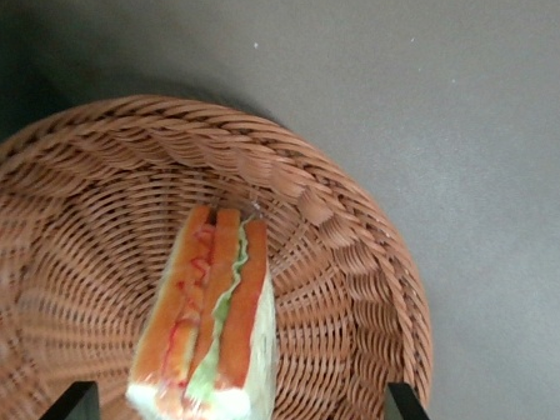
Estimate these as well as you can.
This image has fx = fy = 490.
Input: is the sandwich at 206,325 left of the jaws
Yes or no?
Output: Yes
Input: Compute the distance along the gripper's forward axis from the finger tips to the sandwich at 206,325. Measure in cm. Number only.
Output: 3.9
Input: What up/down adjustment of the end effector, in its own frame, centers it on the sandwich at 206,325? Measure in cm. Number only. Use signs: + is up.
Output: 0.9
